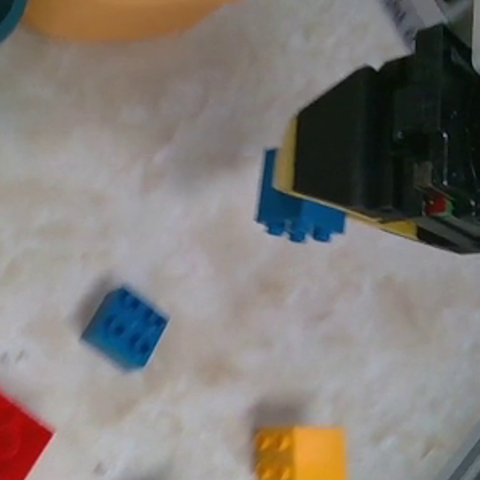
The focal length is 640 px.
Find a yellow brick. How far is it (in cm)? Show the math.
Location: (292, 455)
Edge pixels: (256, 456), (345, 456)
Apparent size = 345 − 256 = 89 px
True size ≈ 4.9 cm
Distance from the camera = focal length × true size / apparent size = 640 × 4.9 / 89 = 35.2 cm
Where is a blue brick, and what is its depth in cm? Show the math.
Location: (124, 331)
Edge pixels: (98, 309), (154, 348)
Apparent size = √((154 − 98)² + (348 − 309)²) = 68 px
True size ≈ 3.4 cm
Distance from the camera = focal length × true size / apparent size = 640 × 3.4 / 68 = 32.0 cm
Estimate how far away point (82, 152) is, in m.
0.356
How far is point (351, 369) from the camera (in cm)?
42.1
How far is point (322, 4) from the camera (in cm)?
51.8
